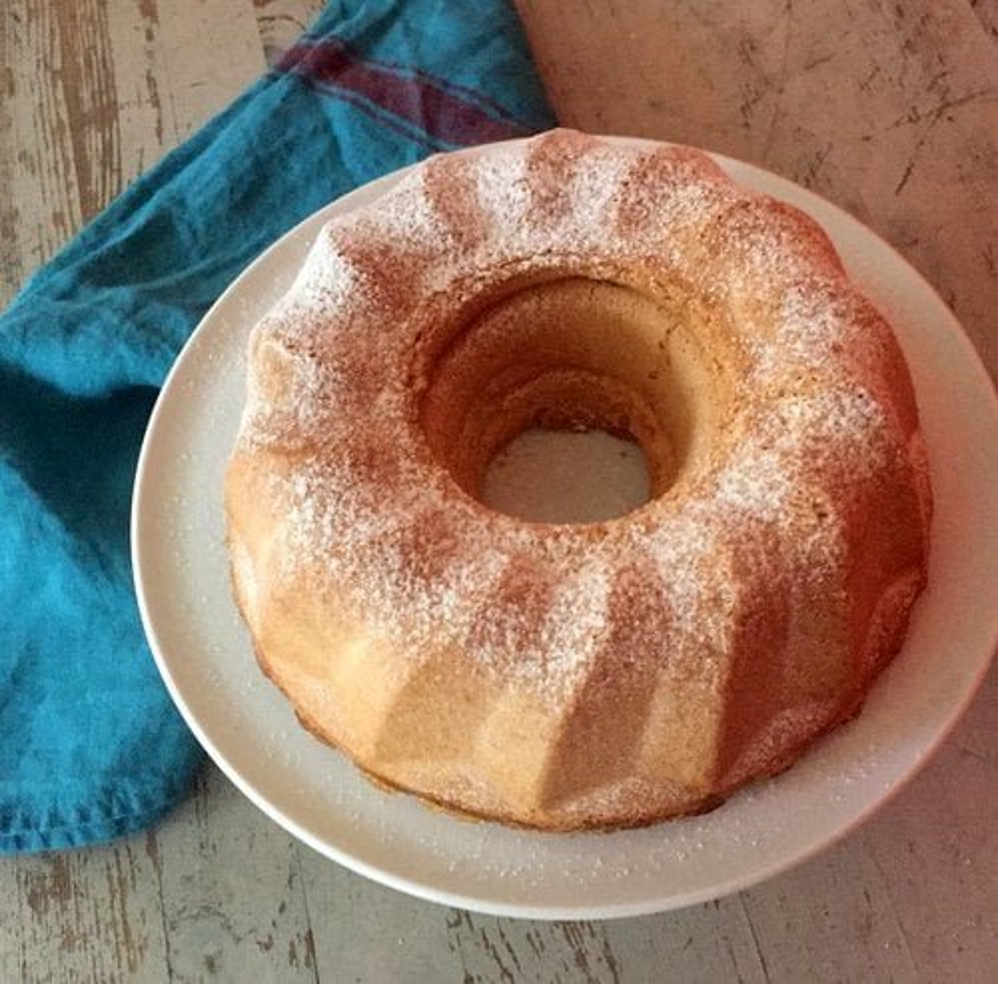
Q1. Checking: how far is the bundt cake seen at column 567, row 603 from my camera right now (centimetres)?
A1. 61.4 cm

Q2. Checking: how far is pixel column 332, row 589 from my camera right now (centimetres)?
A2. 62.5 cm

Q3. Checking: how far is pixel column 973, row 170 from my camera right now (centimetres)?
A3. 85.5 cm

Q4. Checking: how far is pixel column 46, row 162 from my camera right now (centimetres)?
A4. 91.1 cm

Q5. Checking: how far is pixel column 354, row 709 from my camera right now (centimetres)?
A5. 63.3 cm

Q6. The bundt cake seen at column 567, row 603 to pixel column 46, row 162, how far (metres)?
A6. 0.428 m

